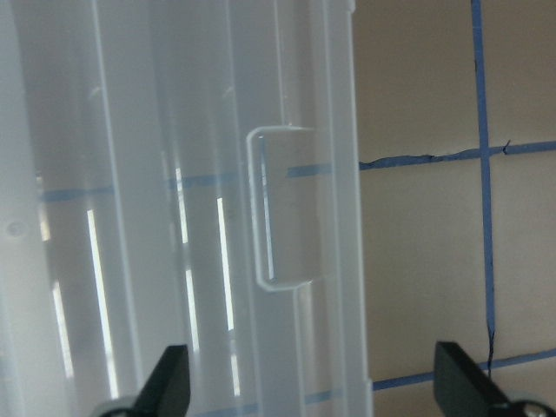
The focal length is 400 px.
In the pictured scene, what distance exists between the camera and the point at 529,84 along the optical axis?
41.8 centimetres

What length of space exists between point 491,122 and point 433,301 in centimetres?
19.8

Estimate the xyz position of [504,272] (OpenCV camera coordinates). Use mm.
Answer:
(242, 73, 439)

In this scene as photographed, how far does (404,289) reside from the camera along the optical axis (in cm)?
42.3

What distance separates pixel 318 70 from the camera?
1.261 ft

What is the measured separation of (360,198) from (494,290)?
187 mm

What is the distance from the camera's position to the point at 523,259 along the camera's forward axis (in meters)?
0.440

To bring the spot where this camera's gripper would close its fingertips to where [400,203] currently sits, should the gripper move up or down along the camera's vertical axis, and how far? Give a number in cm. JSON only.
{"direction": "up", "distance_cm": 6.2}

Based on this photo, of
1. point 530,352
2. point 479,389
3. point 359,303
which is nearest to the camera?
point 479,389

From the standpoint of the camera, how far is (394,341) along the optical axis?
42.9 centimetres

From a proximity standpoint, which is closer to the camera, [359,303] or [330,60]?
[330,60]

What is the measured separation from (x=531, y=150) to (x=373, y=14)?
22.1cm

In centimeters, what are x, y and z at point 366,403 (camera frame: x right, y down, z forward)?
(8.9, 21.3, 43.2)

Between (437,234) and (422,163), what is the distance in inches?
3.03

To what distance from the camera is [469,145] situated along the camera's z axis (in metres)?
0.416

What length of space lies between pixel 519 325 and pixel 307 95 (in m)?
0.347

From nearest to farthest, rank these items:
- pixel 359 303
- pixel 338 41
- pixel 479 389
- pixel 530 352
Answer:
pixel 479 389, pixel 338 41, pixel 359 303, pixel 530 352

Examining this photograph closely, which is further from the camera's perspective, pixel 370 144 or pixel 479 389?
pixel 370 144

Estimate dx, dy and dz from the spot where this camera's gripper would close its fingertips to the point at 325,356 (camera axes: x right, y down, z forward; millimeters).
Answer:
(33, 97, 259)

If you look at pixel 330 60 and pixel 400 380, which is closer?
pixel 330 60

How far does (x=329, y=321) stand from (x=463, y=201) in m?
0.188

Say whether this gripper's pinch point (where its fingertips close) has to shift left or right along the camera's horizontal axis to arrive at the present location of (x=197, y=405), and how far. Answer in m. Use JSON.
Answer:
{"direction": "left", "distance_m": 0.097}

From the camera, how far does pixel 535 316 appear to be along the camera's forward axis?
0.451m

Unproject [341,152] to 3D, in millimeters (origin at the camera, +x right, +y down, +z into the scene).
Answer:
(58, -53, 397)

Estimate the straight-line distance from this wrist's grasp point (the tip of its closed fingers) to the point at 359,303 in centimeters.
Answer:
27.1

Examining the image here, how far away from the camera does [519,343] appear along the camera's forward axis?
45.2 cm

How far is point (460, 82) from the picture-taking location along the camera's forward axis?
0.406 meters
